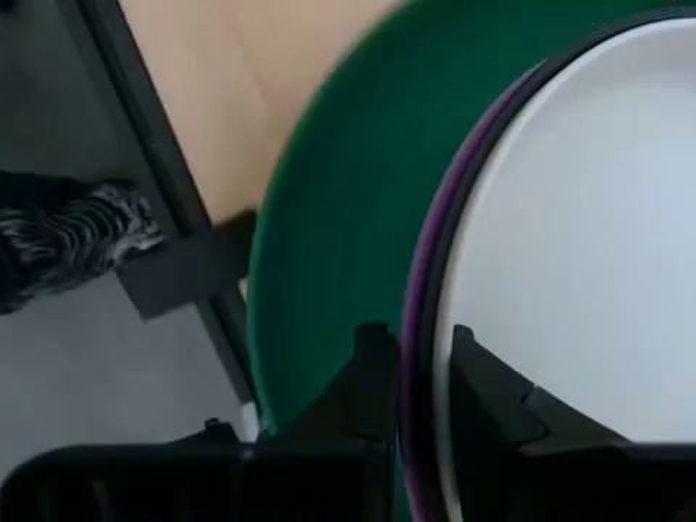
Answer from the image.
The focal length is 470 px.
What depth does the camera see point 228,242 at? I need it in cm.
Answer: 19.0 centimeters
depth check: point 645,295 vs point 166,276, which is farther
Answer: Point 166,276
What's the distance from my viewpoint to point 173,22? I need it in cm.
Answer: 17.4 centimeters
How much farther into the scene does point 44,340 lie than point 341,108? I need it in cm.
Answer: 72.9 centimeters
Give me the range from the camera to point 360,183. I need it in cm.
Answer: 18.6 centimeters
